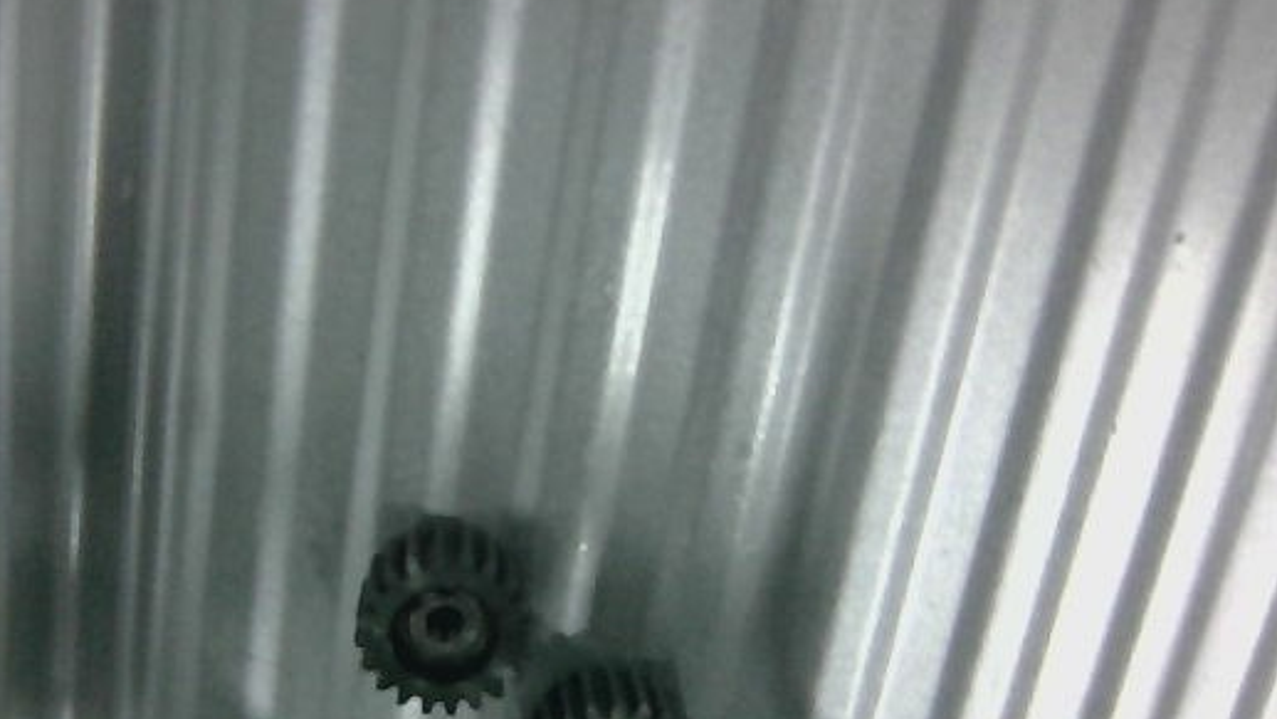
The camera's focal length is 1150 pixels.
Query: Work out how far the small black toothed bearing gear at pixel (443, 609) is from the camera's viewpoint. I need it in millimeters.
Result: Around 139 millimeters
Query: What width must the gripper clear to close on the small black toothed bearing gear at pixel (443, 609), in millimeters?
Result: Around 20 millimeters
